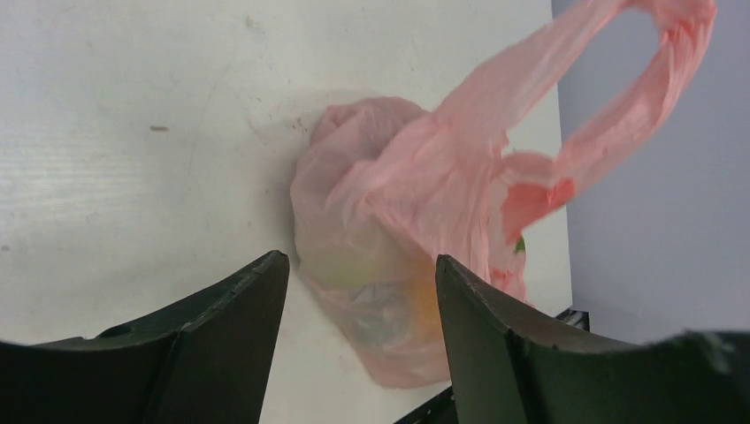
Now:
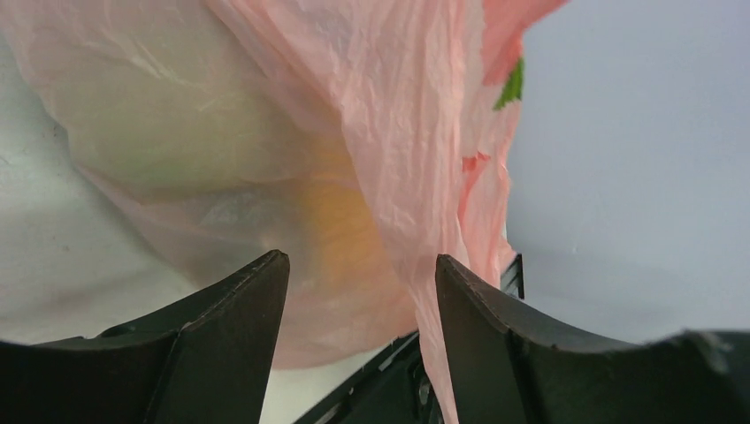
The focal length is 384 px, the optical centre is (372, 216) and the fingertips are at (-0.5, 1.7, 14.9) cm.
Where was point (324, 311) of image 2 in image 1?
[417, 354]
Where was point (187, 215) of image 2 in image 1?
[347, 297]
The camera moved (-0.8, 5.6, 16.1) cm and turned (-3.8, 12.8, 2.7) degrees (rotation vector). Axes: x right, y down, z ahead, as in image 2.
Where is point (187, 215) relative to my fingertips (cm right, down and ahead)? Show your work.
Match in image 1: (347, 297)
Lens distortion: small
With the camera's turn undone = (347, 297) rotated by (3.8, -12.8, -2.7) degrees = (262, 276)
Disparity in x = 262 - 187 = 75 px
Pixels from centre = 262 - 372 = -110 px
Depth = (focal length × move right - pixels from centre × move ahead) / disparity = (384 × (-0.8) - (-110) × 16.1) / 75 = (-307.2 - (-1771)) / 75 = 1463.8 / 75 = 19.5 cm
Right of the camera = (x - centre x) × depth / focal length = (187 - 372) × 19.5 / 384 = -9.4 cm
Down from the camera = (y - centre y) × depth / focal length = (215 - 216) × 19.5 / 384 = -0.1 cm
From the fingertips = (right, down, depth) - fingertips = (-9.4, -0.1, 19.5) - (-0.5, 1.7, 14.9) = (-8.9, -1.8, 4.6) cm
Between the fingers? no
